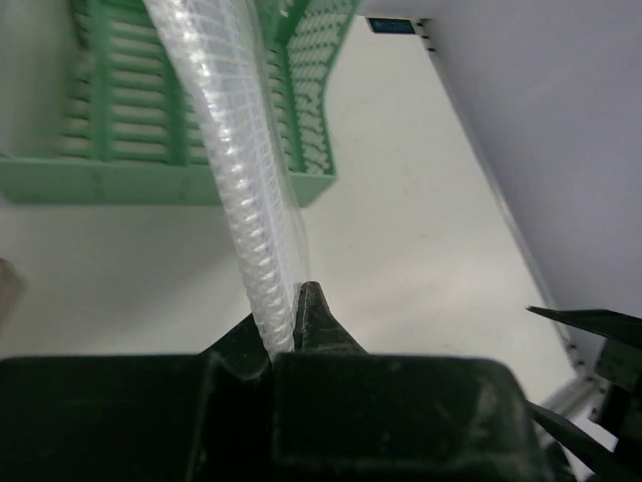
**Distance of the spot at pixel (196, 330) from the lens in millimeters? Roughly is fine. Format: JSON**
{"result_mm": 412}

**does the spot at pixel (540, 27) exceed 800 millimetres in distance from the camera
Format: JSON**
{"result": false}

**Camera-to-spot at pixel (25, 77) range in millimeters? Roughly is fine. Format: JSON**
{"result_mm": 349}

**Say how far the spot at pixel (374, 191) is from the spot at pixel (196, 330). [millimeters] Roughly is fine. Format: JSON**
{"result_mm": 310}

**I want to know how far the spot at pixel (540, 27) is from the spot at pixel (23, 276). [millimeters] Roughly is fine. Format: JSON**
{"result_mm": 767}

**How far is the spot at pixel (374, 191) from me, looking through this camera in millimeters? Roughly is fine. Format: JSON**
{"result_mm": 566}

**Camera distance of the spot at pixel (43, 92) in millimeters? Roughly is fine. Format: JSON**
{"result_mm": 386}

